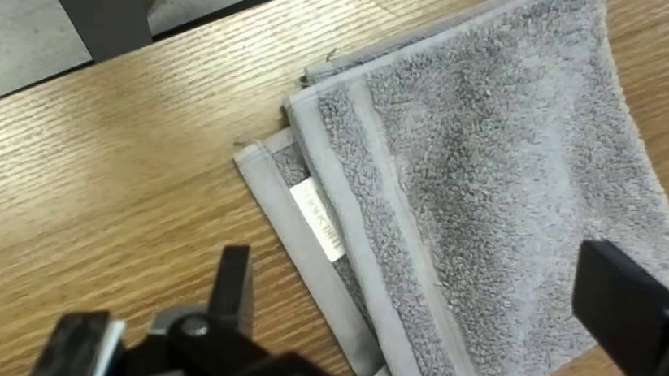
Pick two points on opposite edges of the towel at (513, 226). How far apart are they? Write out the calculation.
Actual size ≈ 16.6 cm
Edges: (437, 31), (566, 363)
Size in the image = √((566 − 437)² + (363 − 31)²) = 356 px
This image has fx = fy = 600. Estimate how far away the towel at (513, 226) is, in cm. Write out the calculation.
Distance from the camera = focal length × actual size / size in the image = 600 × 16.6 / 356 = 28.0 cm
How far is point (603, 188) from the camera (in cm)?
27.9
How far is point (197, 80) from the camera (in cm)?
27.5
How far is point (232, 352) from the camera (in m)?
0.10
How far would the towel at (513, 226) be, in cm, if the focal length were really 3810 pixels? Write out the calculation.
Distance from the camera = focal length × actual size / size in the image = 3810 × 16.6 / 356 = 177.7 cm
